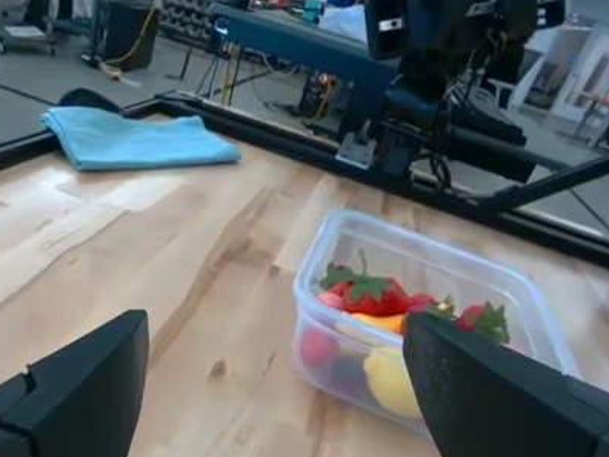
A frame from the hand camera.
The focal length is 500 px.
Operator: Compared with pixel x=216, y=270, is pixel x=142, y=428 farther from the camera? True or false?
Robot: false
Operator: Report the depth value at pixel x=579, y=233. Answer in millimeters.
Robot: 843 mm
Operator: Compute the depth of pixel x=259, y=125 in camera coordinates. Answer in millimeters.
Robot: 891 mm
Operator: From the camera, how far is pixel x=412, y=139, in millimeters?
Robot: 794 mm
